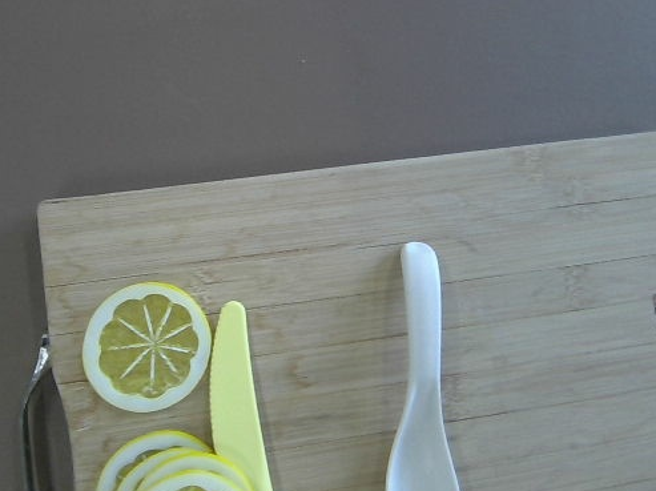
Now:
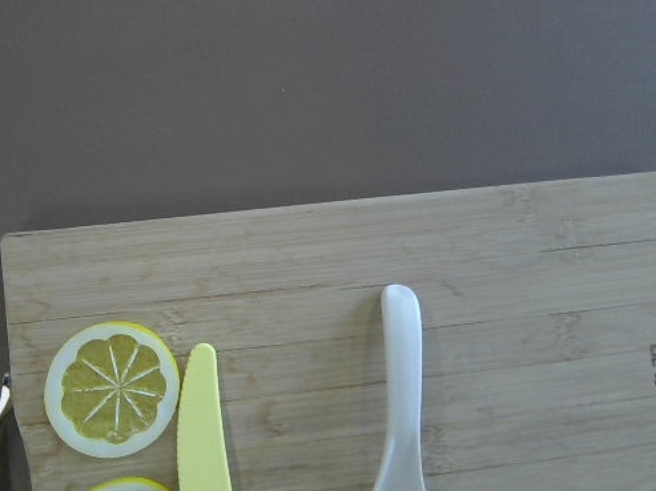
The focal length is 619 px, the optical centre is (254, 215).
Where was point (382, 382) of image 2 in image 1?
[403, 335]
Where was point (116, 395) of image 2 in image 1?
[151, 352]
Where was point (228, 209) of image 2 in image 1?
[251, 174]
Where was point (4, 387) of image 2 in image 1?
[42, 348]
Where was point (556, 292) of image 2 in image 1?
[565, 246]
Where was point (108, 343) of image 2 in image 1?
[142, 303]
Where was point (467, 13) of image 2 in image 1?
out of view
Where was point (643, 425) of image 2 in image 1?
[647, 370]
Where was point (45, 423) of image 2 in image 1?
[83, 381]
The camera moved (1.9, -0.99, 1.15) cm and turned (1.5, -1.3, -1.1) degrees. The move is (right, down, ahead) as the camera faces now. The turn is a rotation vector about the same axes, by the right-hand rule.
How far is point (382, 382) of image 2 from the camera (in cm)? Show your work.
Same point in image 1: (403, 335)
Lens distortion: small
With the camera's turn undone = (403, 335) rotated by (-1.5, 1.3, 1.1) degrees = (416, 356)
Disparity in x = 416 - 382 = 34 px
Pixels from centre = 416 - 254 = 162 px
Depth = (focal length * move right - pixels from centre * move ahead) / disparity = (619 * 1.9 - 162 * 1.15) / 34 = (1176.1 - 186.3) / 34 = 989.8 / 34 = 29.1 cm
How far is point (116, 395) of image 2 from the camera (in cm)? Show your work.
Same point in image 1: (151, 352)
Lens distortion: small
With the camera's turn undone = (151, 352) rotated by (-1.5, 1.3, 1.1) degrees = (162, 367)
Disparity in x = 162 - 116 = 46 px
Pixels from centre = 162 - 254 = -92 px
Depth = (focal length * move right - pixels from centre * move ahead) / disparity = (619 * 1.9 - (-92) * 1.15) / 46 = (1176.1 - (-105.8)) / 46 = 1281.9 / 46 = 27.9 cm
